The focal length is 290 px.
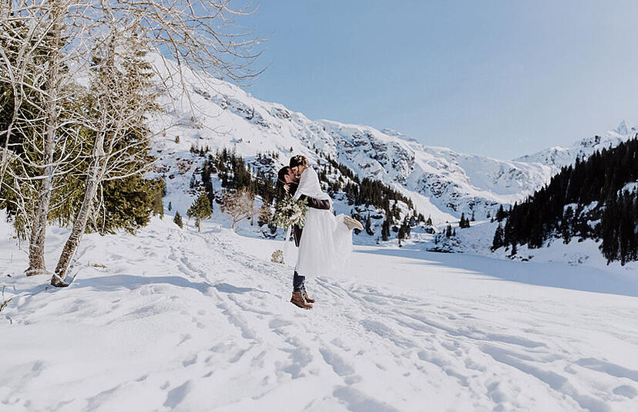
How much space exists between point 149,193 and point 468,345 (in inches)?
616

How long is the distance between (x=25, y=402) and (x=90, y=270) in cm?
470

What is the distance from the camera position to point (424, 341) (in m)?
3.46

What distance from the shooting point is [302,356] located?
2.77 m

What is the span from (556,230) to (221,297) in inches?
2855

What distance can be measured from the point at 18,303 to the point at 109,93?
300 centimetres

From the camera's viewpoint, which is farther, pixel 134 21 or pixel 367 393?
pixel 134 21

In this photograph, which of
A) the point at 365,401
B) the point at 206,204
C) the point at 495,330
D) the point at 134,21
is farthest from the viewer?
the point at 206,204

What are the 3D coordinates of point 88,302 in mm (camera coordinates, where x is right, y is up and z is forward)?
(-2962, -1236, 3734)

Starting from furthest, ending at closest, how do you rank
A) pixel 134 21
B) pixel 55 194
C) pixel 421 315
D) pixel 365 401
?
pixel 55 194
pixel 421 315
pixel 134 21
pixel 365 401

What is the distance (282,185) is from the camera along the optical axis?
5480 millimetres

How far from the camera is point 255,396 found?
6.70 feet

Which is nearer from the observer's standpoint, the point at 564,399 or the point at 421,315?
the point at 564,399

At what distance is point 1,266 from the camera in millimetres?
5852

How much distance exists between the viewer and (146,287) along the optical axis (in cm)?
467

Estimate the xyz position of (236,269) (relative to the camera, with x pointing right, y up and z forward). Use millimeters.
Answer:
(-2339, -1812, 8266)

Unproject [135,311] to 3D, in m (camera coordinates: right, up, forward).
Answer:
(-2.24, -1.28, 3.53)

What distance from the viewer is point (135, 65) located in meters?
4.39

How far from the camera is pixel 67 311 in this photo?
3.46 m

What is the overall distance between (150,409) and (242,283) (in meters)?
4.47

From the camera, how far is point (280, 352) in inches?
111

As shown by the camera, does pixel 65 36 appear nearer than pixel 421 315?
Yes

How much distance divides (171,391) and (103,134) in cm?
427
